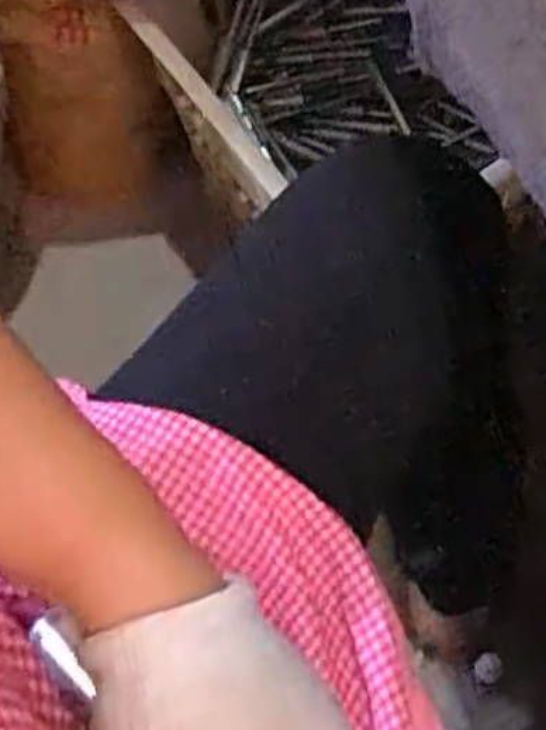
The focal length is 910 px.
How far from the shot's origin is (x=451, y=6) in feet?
1.243

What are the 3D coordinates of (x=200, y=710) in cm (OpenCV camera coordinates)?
(-1.9, 9.5, 28.8)

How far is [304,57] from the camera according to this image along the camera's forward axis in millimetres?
854

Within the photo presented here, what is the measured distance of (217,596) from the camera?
30.1 cm

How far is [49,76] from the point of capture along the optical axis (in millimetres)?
887

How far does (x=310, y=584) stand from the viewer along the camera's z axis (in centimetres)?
44.5

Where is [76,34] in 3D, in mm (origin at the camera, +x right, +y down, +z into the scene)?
(-184, -306, 833)

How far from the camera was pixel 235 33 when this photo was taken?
854 millimetres

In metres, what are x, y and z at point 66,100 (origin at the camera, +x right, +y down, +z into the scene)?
(-0.209, -0.268, 0.923)

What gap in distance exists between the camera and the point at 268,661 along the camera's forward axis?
29.5 centimetres

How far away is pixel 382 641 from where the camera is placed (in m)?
0.441

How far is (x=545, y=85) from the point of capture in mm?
348
